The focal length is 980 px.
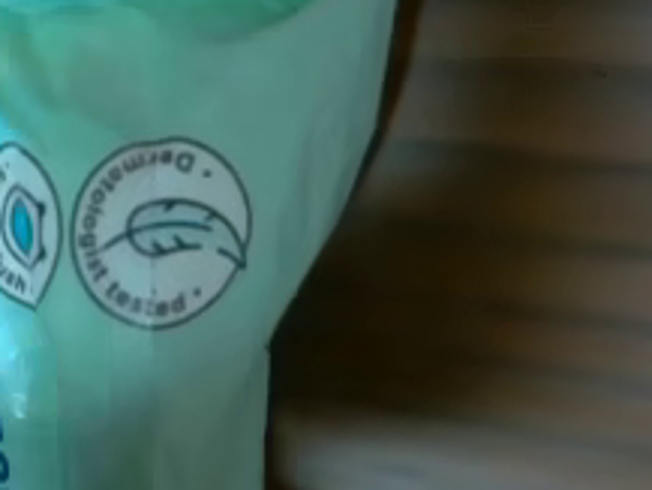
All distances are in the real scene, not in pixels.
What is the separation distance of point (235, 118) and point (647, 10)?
0.125ft

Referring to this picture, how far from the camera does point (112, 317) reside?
0.085m

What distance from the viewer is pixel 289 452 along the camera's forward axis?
0.111 meters

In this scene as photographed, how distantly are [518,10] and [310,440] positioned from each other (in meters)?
0.049

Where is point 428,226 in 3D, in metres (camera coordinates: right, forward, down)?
(0.010, 0.103, -0.002)

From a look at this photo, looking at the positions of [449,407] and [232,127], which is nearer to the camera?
[232,127]

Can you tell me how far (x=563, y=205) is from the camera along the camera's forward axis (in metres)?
0.101

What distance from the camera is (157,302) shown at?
0.282 ft

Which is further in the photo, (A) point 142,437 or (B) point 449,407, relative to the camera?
(B) point 449,407

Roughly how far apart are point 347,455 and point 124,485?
0.032m

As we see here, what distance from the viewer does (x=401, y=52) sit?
10.0cm

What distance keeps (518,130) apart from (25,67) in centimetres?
4.7

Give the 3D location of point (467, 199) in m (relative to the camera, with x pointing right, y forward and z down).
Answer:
(0.013, 0.102, -0.004)

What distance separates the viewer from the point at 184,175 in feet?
0.280

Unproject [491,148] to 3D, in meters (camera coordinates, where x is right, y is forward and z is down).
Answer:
(0.015, 0.100, -0.009)

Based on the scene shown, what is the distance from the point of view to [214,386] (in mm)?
91

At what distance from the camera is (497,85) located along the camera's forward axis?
0.325 feet

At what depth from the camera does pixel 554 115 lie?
9.9 cm
